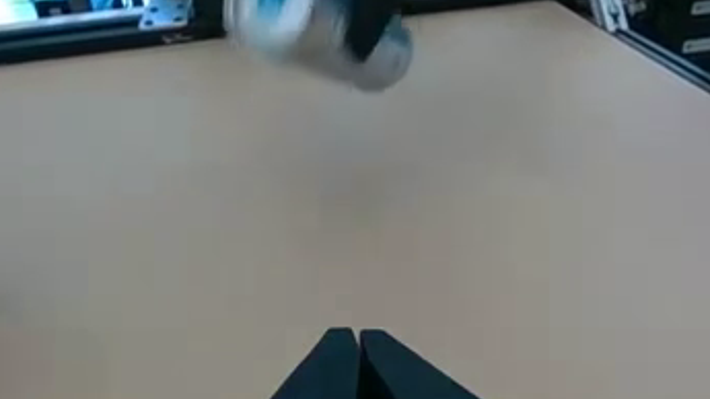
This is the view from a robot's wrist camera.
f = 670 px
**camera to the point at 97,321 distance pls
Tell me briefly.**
It's roughly 13.1 inches from the lens.

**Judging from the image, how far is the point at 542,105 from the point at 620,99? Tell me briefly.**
That's roughly 2.4 inches.

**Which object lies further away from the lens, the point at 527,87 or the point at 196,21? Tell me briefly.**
I'd go with the point at 196,21.

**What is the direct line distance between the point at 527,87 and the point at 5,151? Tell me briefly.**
Close to 17.1 inches.

